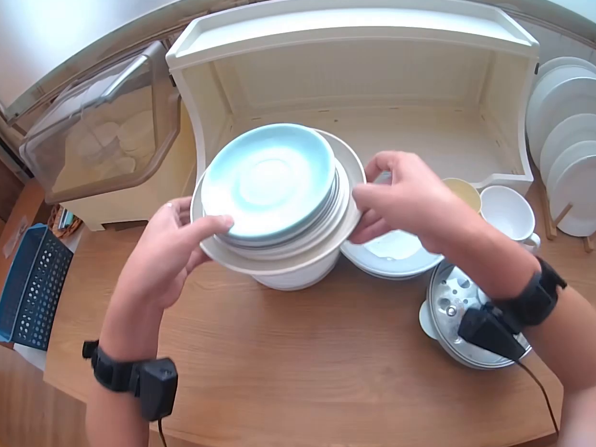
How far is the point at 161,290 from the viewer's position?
0.743 feet

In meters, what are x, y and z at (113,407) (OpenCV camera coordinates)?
(-0.172, 0.164, 0.194)

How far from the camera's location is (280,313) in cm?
40.7

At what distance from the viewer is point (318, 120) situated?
24.54 inches

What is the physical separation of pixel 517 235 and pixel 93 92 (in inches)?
27.24

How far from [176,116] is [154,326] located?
1.157 feet

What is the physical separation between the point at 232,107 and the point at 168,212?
414 mm

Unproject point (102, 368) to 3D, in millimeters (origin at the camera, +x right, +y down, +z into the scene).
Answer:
(-174, 123, 196)

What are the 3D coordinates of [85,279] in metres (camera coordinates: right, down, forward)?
(-0.433, 0.102, 0.484)

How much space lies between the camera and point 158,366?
0.690 feet

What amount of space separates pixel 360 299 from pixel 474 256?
0.741 ft

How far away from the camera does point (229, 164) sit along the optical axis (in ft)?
1.010

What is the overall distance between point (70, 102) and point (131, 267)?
366mm

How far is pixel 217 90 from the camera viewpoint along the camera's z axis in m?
0.538

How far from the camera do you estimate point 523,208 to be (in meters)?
0.373

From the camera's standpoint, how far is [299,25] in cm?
34.3

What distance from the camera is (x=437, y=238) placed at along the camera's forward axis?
0.208 metres

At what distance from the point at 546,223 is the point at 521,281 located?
361 millimetres
